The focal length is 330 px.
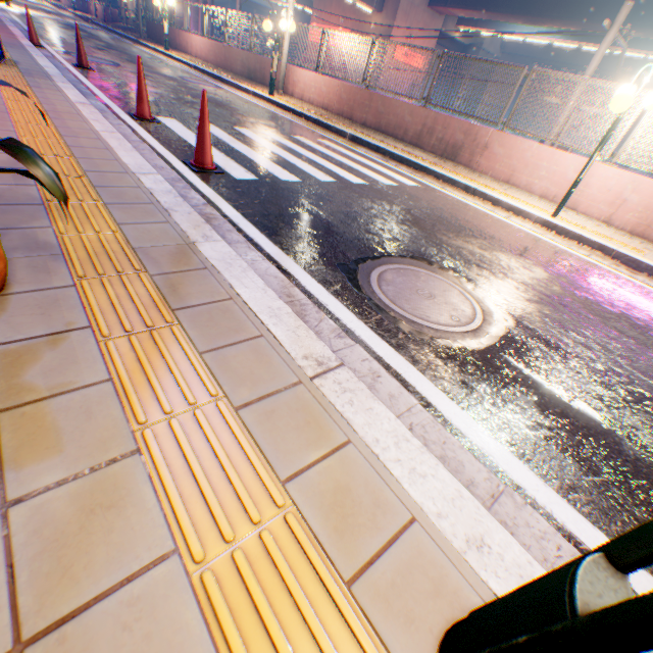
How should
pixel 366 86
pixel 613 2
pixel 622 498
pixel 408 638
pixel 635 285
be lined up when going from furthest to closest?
pixel 613 2 → pixel 366 86 → pixel 635 285 → pixel 622 498 → pixel 408 638

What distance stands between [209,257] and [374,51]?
1139 centimetres

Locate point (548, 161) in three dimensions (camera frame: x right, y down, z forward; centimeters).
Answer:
(504, -374, 741)

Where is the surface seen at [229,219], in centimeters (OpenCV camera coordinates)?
(-95, -104, 319)

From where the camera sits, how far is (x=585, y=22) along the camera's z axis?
22141mm

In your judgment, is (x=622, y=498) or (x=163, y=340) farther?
(x=622, y=498)

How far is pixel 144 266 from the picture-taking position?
1895 millimetres

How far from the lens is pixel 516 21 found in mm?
25844

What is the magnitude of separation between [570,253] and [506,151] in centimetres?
407

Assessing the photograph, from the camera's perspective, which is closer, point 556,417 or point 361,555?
point 361,555

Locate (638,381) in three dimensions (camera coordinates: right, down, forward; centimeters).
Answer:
(253, 44, 265)

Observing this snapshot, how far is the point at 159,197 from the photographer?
106 inches

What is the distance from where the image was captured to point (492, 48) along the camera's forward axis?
46.5 m

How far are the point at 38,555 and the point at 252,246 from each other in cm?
240

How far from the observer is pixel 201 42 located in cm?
1756

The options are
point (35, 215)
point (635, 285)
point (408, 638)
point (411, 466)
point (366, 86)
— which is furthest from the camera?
point (366, 86)

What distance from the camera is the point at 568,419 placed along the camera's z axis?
206 cm

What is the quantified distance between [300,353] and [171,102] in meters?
8.47

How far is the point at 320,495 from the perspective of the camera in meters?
1.11

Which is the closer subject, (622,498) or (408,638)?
(408,638)

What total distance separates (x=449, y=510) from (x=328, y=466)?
46cm

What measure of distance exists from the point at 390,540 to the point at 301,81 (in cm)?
1548

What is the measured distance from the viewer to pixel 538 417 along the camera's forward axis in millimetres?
2010
